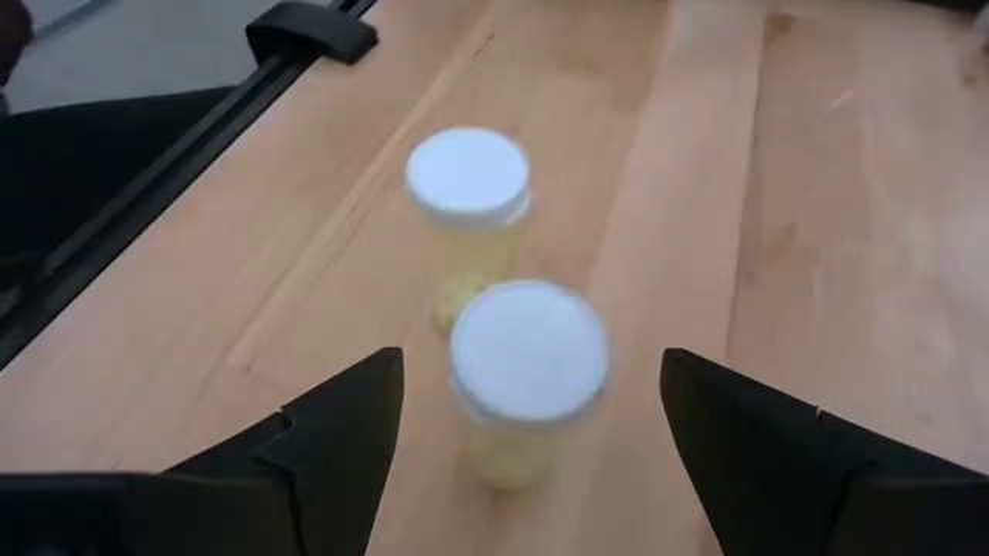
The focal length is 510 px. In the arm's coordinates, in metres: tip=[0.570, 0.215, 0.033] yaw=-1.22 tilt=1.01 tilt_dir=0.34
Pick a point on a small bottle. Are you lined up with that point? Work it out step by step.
Small bottle: at (469, 164)
Where the gripper would land if lowered straight down: (541, 365)
Gap right in the picture ≈ -0.017 m
Gap up in the picture ≈ 0.036 m
Picture right, in the arm's axes = (cos(yaw), sin(yaw)) = (cos(-1.22), sin(-1.22)) = (0.344, -0.939)
Picture up, in the arm's axes = (-sin(yaw), cos(yaw)) = (0.939, 0.344)
Move = gap right × picture right + gap up × picture up = -0.017 × (0.344, -0.939) + 0.036 × (0.939, 0.344) = (0.028, 0.028) m
New position = tip + move = (0.570, 0.215) + (0.028, 0.028) = (0.598, 0.243) m
Length of the move = √(0.028² + 0.028²) = 0.040 m
Lined up (within 0.02 m)? 0.040 ≥ 0.02, so no
